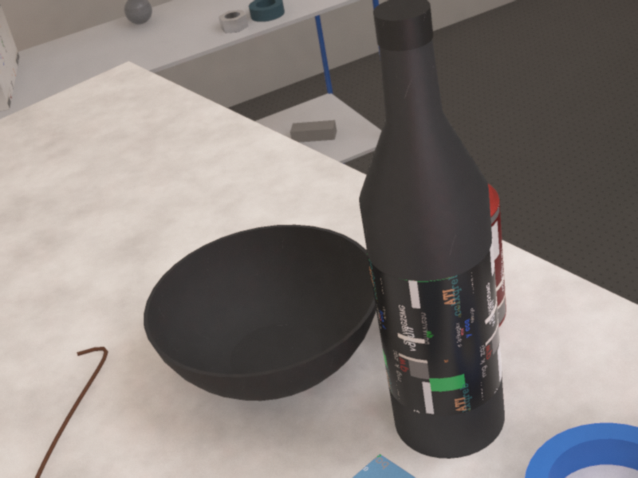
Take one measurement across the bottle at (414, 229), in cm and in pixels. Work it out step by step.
True size ≈ 7.4 cm
Edges: (363, 233), (491, 224)
Size in pixels = √((491 - 363)² + (233 - 224)²) = 128 px
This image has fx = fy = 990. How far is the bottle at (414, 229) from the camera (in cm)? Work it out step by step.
Depth = focal length · true size / size in pixels = 990 · 7.4 / 128 = 57.2 cm
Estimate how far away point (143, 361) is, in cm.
78.8
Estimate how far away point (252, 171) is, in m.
1.003
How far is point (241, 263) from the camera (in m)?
0.806
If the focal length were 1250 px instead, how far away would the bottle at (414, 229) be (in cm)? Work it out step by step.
Depth = focal length · true size / size in pixels = 1250 · 7.4 / 128 = 72.3 cm
